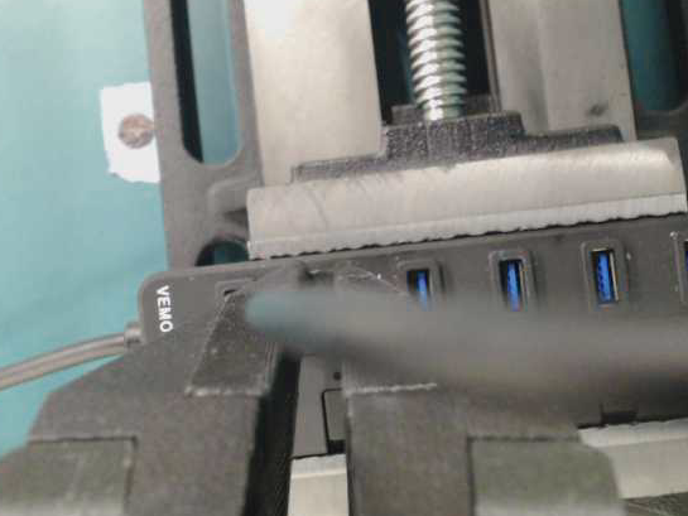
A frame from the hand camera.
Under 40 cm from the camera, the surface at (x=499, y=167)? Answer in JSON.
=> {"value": true}
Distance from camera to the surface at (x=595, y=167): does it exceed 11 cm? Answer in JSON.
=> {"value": true}
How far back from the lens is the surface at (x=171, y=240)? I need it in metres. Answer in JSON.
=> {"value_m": 0.234}
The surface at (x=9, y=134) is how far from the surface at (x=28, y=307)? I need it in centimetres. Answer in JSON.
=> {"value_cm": 5.3}
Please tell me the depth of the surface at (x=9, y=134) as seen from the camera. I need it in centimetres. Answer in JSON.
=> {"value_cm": 24.8}
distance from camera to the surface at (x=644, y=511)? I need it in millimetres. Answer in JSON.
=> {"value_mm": 189}
